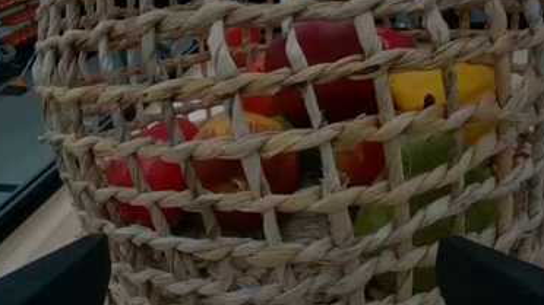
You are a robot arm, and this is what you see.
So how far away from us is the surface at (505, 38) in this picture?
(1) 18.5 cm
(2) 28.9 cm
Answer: (1) 18.5 cm
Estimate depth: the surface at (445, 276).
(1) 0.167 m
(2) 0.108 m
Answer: (2) 0.108 m
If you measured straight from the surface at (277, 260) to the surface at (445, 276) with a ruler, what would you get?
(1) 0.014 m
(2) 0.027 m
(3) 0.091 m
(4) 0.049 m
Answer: (3) 0.091 m
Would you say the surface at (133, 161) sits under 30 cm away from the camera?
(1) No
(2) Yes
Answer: (2) Yes
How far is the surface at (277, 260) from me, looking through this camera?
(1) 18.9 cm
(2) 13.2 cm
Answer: (1) 18.9 cm
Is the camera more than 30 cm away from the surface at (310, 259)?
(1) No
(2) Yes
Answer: (1) No
